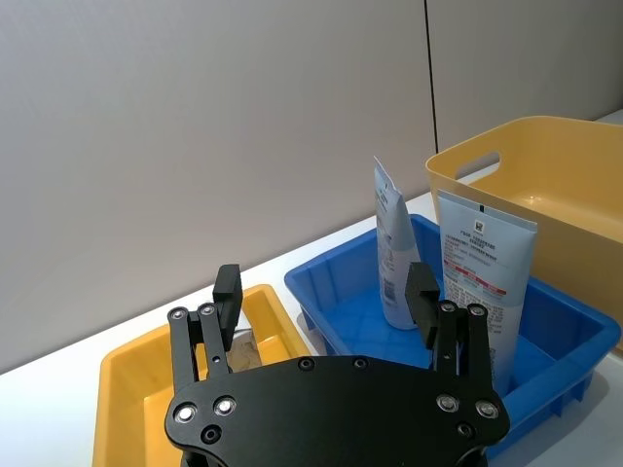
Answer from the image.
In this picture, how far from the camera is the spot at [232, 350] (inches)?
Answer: 12.3 inches, roughly.
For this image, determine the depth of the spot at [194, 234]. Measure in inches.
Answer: Depth: 19.7 inches.
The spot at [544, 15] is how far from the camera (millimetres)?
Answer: That's 578 millimetres.
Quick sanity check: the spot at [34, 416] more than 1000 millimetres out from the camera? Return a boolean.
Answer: false
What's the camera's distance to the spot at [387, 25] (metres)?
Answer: I'd estimate 0.485 metres.
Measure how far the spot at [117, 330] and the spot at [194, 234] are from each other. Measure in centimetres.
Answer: I get 16.9 centimetres.
